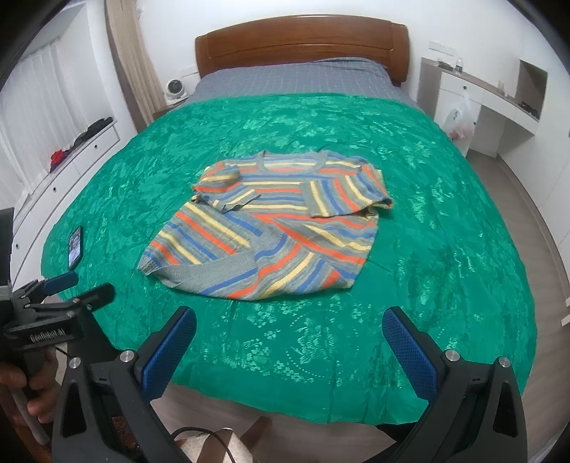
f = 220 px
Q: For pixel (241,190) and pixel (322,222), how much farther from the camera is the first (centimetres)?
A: 7.9 centimeters.
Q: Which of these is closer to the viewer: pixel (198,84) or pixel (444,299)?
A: Pixel (444,299).
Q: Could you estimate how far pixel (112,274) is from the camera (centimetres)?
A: 34.7 centimeters.
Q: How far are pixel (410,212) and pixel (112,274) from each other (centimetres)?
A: 61.9 centimeters.
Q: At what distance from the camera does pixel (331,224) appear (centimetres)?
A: 36.0 centimeters.
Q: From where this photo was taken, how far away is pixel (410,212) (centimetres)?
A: 37.8 centimeters.
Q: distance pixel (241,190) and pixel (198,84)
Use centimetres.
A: 170.4 centimeters.
